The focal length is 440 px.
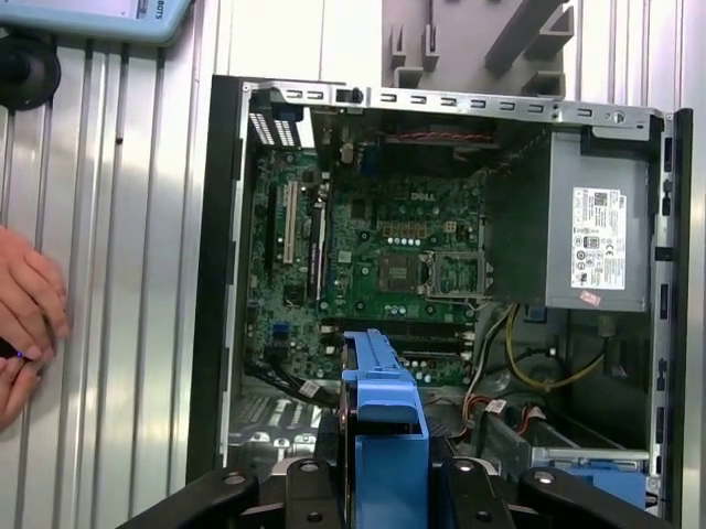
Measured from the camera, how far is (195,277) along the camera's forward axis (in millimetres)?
482

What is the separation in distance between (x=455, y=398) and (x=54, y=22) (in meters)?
0.586

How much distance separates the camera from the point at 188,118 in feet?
1.604

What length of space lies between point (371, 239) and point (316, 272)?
99mm

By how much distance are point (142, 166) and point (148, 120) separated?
0.053 m

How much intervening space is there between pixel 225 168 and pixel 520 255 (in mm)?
256

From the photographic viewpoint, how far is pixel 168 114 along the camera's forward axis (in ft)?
1.603

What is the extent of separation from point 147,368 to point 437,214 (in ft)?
1.177

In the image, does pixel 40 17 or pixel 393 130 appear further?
pixel 40 17

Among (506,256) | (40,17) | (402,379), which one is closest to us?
(402,379)

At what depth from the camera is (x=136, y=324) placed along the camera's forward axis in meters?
0.478

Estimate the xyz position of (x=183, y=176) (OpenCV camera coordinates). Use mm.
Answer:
(-187, -105, 486)

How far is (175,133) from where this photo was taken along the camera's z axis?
488 millimetres

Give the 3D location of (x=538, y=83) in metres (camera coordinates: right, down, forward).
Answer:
(0.201, -0.201, 0.464)

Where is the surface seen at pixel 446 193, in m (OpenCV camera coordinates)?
(0.103, -0.084, 0.476)

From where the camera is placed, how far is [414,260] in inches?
18.54

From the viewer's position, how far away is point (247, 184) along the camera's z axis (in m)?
0.369

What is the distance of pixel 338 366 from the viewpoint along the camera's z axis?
1.514 feet

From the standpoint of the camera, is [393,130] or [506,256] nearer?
[393,130]

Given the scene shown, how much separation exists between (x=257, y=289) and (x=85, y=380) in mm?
219

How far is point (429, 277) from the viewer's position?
1.532 feet

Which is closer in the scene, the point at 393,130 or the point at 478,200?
the point at 393,130

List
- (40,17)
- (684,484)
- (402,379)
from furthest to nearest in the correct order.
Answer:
1. (40,17)
2. (684,484)
3. (402,379)
